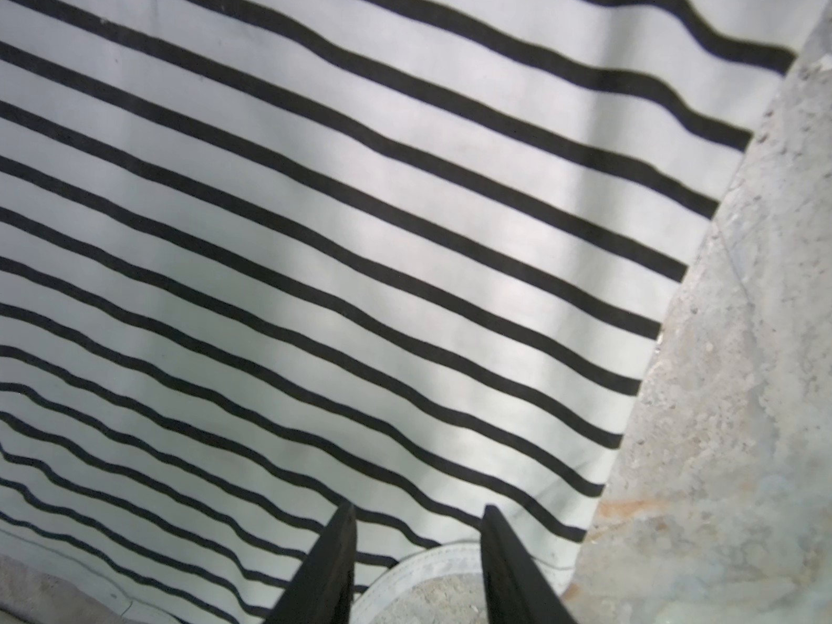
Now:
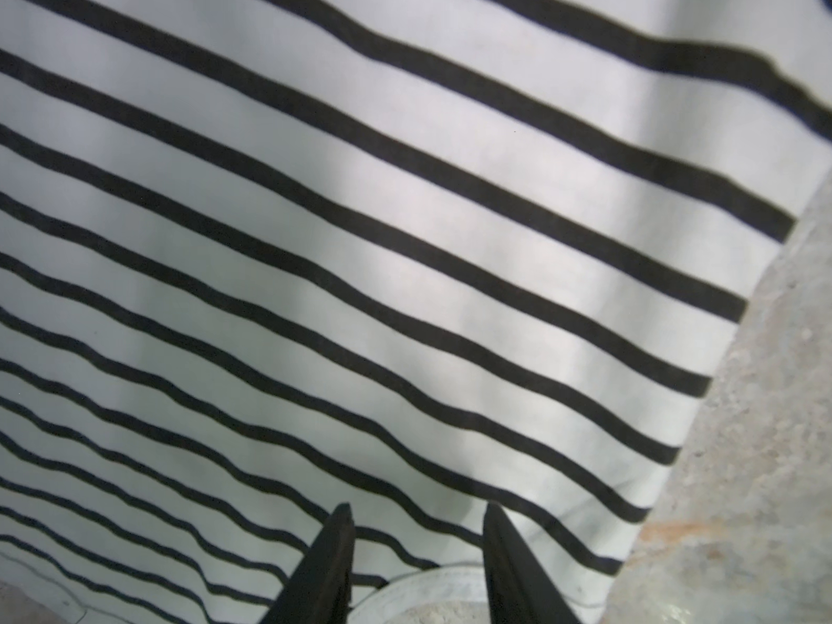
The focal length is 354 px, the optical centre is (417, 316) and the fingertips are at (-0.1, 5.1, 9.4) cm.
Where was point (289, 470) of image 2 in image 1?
[317, 466]
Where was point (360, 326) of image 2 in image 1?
[377, 346]
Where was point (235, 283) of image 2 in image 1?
[280, 315]
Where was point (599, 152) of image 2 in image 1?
[549, 219]
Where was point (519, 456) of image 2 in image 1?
[502, 448]
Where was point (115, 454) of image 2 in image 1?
[169, 457]
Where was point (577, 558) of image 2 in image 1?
[550, 529]
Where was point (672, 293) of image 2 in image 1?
[604, 319]
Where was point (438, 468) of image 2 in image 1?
[438, 459]
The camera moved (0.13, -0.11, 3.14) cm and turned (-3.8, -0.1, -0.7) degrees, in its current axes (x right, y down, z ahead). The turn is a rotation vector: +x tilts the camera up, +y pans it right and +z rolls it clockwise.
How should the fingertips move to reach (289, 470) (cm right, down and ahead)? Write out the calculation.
Match in image 1: (317, 466)
Lens distortion: small
Corrected for the turn = (317, 466) rotated by (3.8, 0.1, 0.7) degrees = (319, 438)
Shift in y = 438 - 470 = -32 px
Pixels from centre = 438 - 316 = 122 px
Depth = (focal length · move down - pixels from centre · move ahead) / shift = (354 · (-0.11) - 122 · 3.14) / (-32) = (-38.94 - 383.08) / (-32) = -422.02 / (-32) = 13.2 cm
Right of the camera ≈ -4.8 cm
Down from the camera ≈ 5.4 cm
Offset = (right, down, depth) - fingertips = (-4.8, 5.4, 13.2) - (-0.1, 5.1, 9.4) = (-4.7, 0.3, 3.8) cm
Would the fingertips close on that exact spot? no
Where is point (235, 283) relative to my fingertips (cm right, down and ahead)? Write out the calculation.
Match in image 1: (280, 315)
Lens distortion: small
Corrected for the turn = (280, 315) rotated by (3.8, 0.1, 0.7) degrees = (281, 290)
Shift in x = 281 - 235 = 46 px
Pixels from centre = 281 - 417 = -136 px
Depth = (focal length · move right - pixels from centre · move ahead) / shift = (354 · 0.13 - (-136) · 3.14) / 46 = (46.02 - (-427.04)) / 46 = 473.06 / 46 = 10.3 cm
Right of the camera = (x - centre x) · depth / focal length = (235 - 417) · 10.3 / 354 = -5.3 cm
Down from the camera = (y - centre y) · depth / focal length = (283 - 316) · 10.3 / 354 = -1.0 cm
Offset = (right, down, depth) - fingertips = (-5.3, -1.0, 10.3) - (-0.1, 5.1, 9.4) = (-5.2, -6.1, 0.9) cm
Would the fingertips close on that exact spot? no
